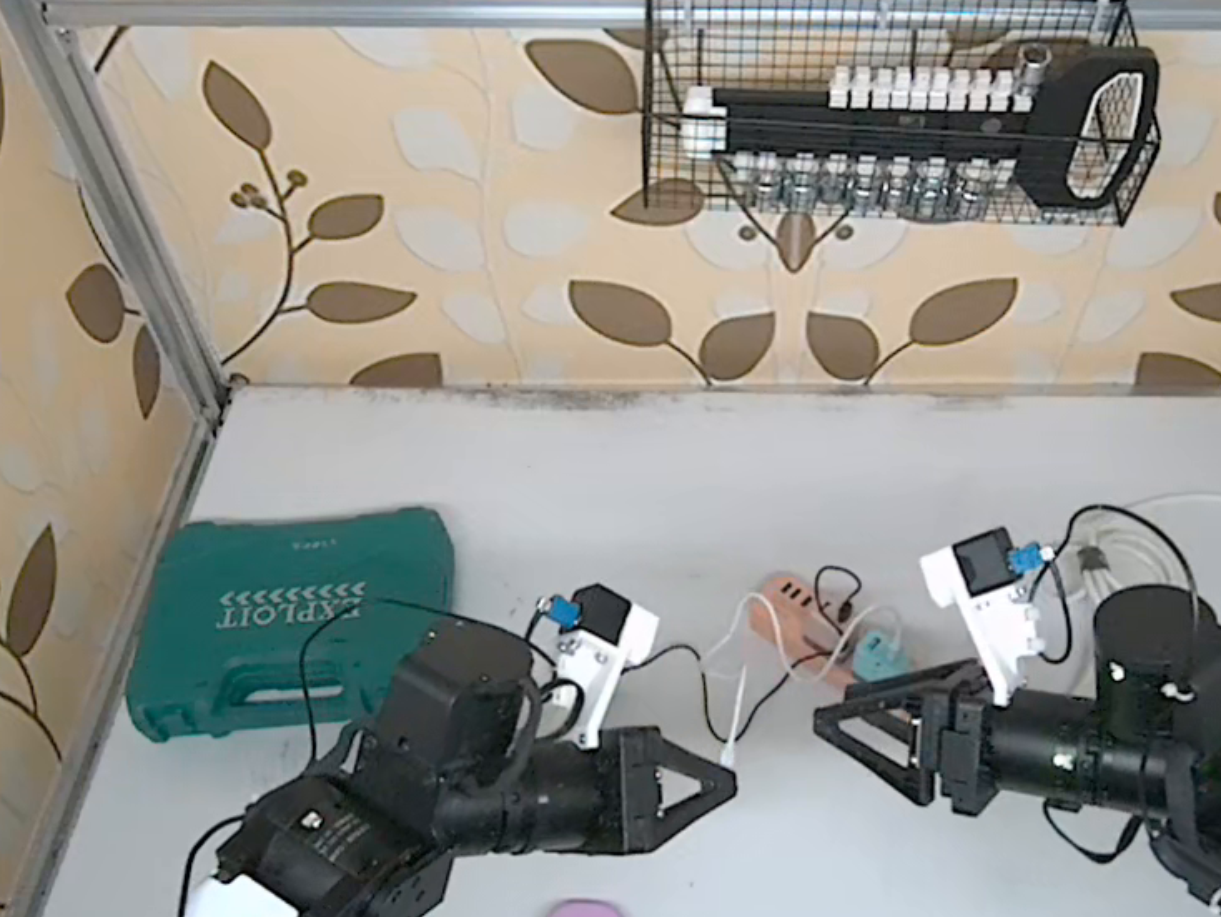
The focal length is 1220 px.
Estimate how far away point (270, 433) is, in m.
1.233
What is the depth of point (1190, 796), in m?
0.583
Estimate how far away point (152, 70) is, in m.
1.004
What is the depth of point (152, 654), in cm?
98.6
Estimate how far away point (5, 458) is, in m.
0.929
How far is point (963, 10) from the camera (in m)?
0.922
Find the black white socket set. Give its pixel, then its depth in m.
(1067, 125), 0.839 m
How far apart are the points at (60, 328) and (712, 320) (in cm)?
57.6
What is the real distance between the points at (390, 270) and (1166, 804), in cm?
84.8
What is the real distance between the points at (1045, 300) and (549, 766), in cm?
75.5
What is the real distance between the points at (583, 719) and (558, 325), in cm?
62.3
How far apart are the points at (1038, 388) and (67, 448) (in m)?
0.906
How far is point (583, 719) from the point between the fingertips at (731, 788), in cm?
11.2
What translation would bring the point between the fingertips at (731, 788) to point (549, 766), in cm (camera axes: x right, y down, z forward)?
-9.6, -3.0, -8.5
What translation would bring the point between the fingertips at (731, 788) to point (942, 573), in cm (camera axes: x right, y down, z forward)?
11.4, -13.0, -5.9
